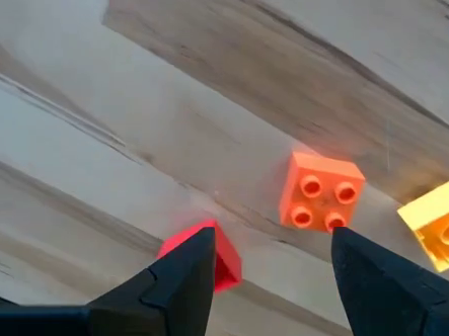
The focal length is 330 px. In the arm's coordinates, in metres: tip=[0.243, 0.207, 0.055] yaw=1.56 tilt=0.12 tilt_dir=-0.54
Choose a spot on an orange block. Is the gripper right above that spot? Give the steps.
Orange block: pixel (322, 190)
Where the gripper would land: (274, 164)
Offset right in the image ≈ 0.022 m
Offset up in the image ≈ -0.004 m
Image right, in the arm's axes = (cos(yaw), sin(yaw)) = (cos(1.56), sin(1.56)) = (0.011, 1.000)
Image up, in the arm's axes = (-sin(yaw), cos(yaw)) = (-1.000, 0.011)
Move = offset right * image right + offset up * image up = 0.022 * (0.011, 1.000) + (-0.004) * (-1.000, 0.011) = (0.004, 0.022) m
Goal = tip + move = (0.243, 0.207) + (0.004, 0.022) = (0.247, 0.229) m
Distance to move = sqrt(0.004^2 + 0.022^2) = 0.022 m
Lined up (within 0.02 m)? 0.022 >= 0.02, so no
